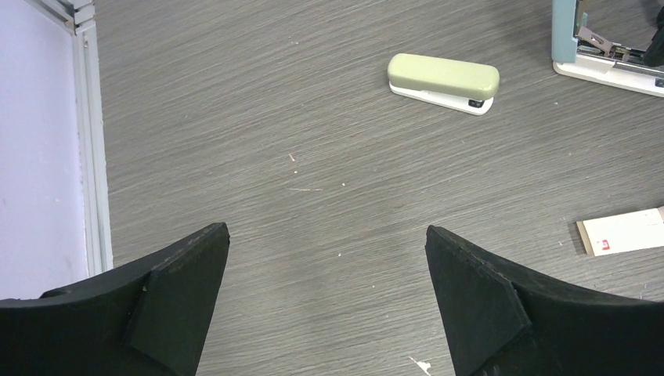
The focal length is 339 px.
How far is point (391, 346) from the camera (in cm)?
31.6
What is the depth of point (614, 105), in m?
0.317
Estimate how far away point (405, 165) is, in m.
0.349
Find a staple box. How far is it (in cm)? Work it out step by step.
Position in the image: (622, 231)
Edges: (619, 214), (625, 251)
Size in the image = √((625 - 619)² + (251 - 214)²) = 37 px
Actual size ≈ 3.1 cm
Depth = focal length × actual size / size in the image = 339 × 3.1 / 37 = 28.4 cm
